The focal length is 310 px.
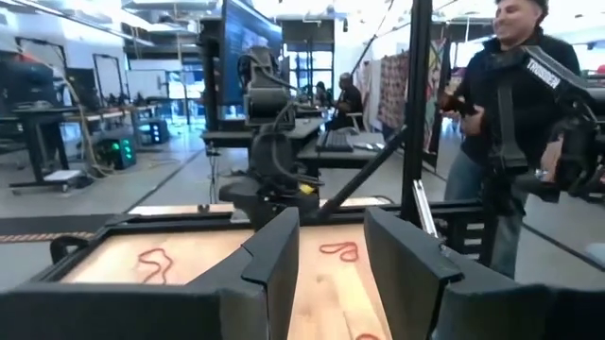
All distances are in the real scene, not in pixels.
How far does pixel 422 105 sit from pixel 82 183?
434.9 centimetres

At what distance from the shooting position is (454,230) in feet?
2.549

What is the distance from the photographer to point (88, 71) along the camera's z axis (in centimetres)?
442.4

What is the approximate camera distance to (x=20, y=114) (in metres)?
3.361

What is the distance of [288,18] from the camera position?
193.14 inches

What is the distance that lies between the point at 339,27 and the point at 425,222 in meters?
4.993

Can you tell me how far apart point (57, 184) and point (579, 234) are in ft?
17.385

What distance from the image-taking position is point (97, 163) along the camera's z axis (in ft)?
13.980

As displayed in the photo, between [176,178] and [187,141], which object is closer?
[176,178]

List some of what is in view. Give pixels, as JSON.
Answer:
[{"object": "person", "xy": [480, 87]}]

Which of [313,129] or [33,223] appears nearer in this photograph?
[313,129]

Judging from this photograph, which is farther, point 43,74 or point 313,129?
point 43,74

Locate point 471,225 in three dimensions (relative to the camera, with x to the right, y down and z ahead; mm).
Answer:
(424, 133, 777)

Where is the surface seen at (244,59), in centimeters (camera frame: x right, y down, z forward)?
(-13.5, -25.1, 67.8)

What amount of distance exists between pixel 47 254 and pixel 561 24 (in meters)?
6.200

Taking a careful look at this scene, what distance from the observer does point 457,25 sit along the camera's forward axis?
14.843 feet

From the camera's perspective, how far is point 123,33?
505.9 cm

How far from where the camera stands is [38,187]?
3.681 metres
